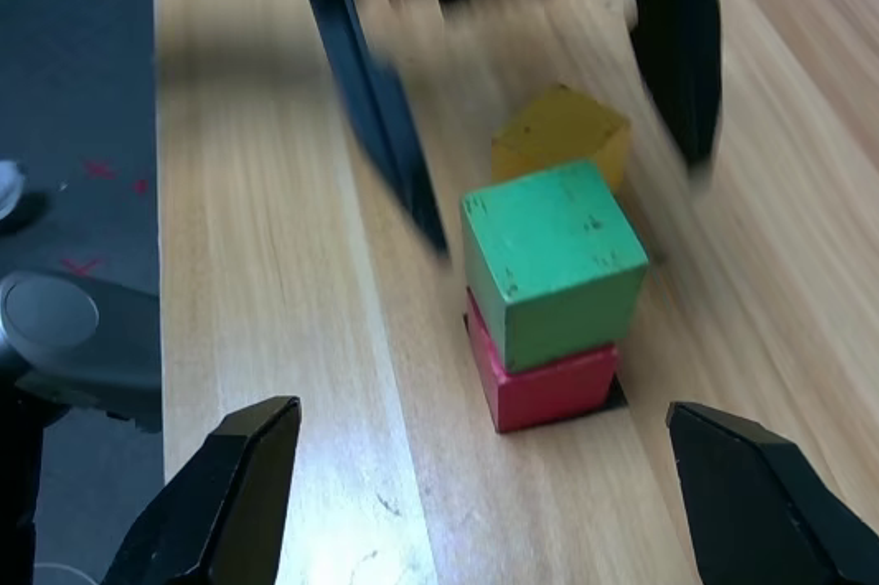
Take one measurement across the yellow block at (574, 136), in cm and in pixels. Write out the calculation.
Real size ≈ 5.0 cm
Endpoints: (502, 131), (629, 140)
Size in the image = √((629 − 502)² + (140 − 131)²) = 127 px
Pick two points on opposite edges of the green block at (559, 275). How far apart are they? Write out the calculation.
Real size ≈ 5.5 cm
Endpoints: (527, 176), (583, 350)
Size in the image = √((583 − 527)² + (350 − 176)²) = 183 px
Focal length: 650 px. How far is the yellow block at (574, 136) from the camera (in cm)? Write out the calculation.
Distance from the camera = focal length × real size ÷ size in the image = 650 × 5.0 ÷ 127 = 25.6 cm
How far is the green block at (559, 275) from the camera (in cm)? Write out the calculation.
Distance from the camera = focal length × real size ÷ size in the image = 650 × 5.5 ÷ 183 = 19.5 cm
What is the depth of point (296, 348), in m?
0.260
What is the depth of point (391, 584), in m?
0.216
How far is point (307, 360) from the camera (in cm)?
25.7
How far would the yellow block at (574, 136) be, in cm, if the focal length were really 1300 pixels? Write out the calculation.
Distance from the camera = focal length × real size ÷ size in the image = 1300 × 5.0 ÷ 127 = 51.2 cm
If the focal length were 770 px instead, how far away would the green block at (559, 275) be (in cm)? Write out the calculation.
Distance from the camera = focal length × real size ÷ size in the image = 770 × 5.5 ÷ 183 = 23.1 cm
